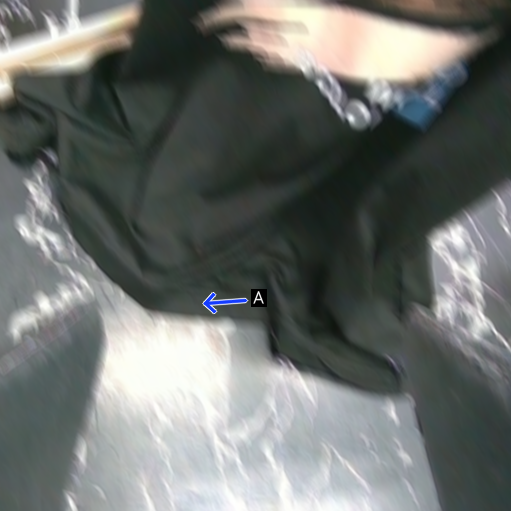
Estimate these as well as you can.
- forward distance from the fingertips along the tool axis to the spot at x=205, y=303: 13.0 cm
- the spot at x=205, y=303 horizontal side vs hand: left
